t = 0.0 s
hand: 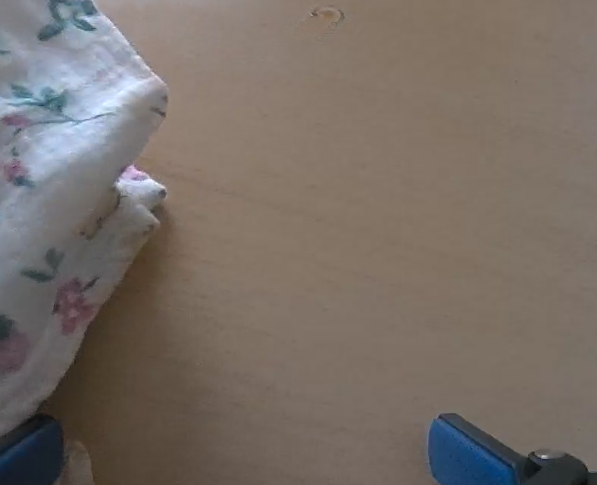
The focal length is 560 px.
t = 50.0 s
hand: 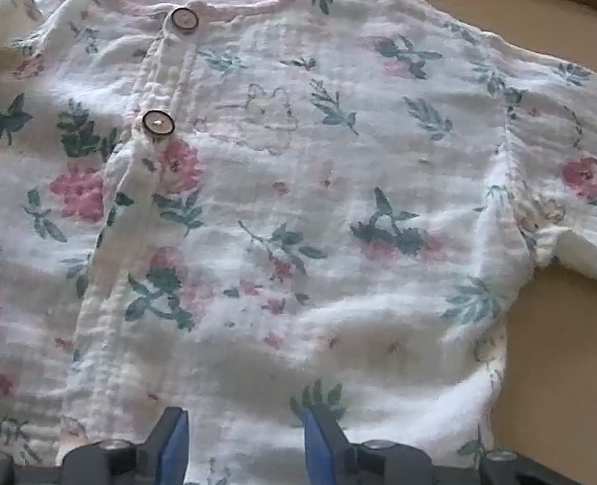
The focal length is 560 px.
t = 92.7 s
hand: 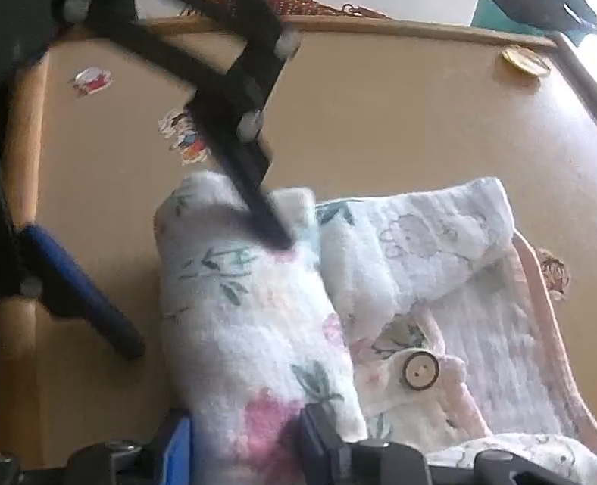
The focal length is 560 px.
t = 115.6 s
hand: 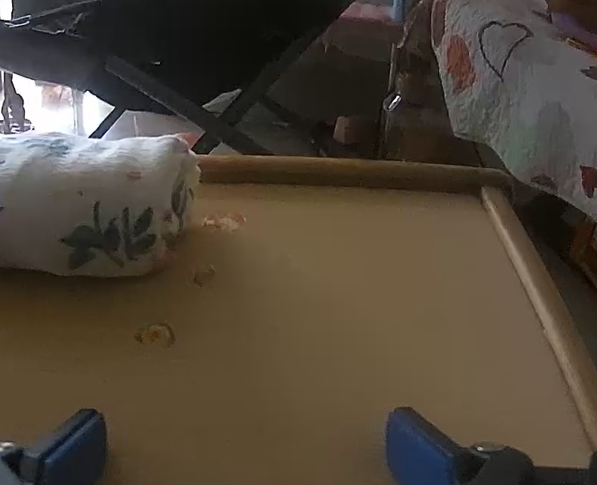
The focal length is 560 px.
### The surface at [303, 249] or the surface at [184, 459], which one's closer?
The surface at [184, 459], it seems.

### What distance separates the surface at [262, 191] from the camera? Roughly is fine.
That's 27cm.

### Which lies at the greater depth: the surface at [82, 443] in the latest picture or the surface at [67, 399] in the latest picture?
The surface at [67, 399] in the latest picture is further away.

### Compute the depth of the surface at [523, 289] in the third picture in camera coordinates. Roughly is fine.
I'd estimate 25cm.

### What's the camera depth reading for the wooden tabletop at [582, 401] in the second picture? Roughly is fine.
About 19cm.

